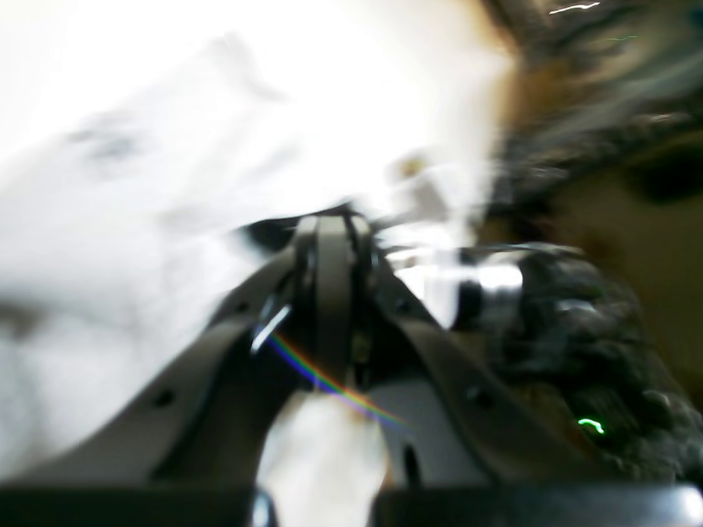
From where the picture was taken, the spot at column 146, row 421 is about 59 mm away.
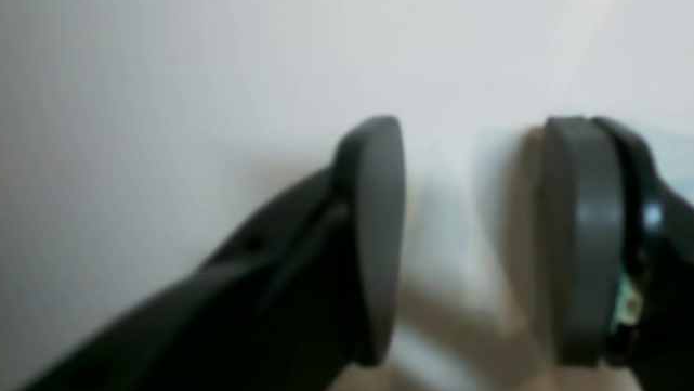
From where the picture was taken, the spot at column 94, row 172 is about 247 mm away.
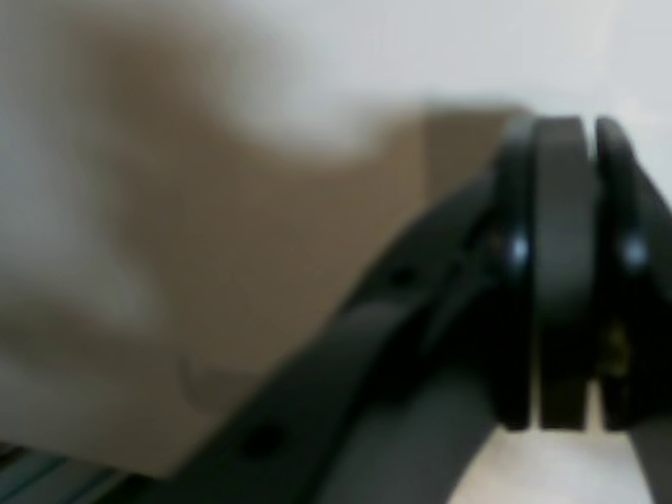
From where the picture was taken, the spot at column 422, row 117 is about 158 mm away.
